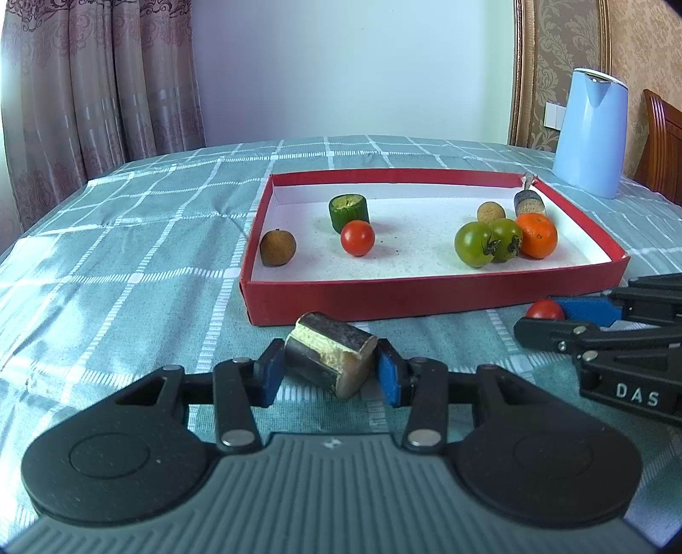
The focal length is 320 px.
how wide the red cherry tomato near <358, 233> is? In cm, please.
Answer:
~2.5 centimeters
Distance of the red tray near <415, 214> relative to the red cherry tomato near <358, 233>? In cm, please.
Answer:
~9.8 centimeters
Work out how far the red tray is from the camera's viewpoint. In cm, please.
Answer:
~30.5 centimeters
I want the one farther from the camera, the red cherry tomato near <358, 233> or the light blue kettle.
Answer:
The light blue kettle
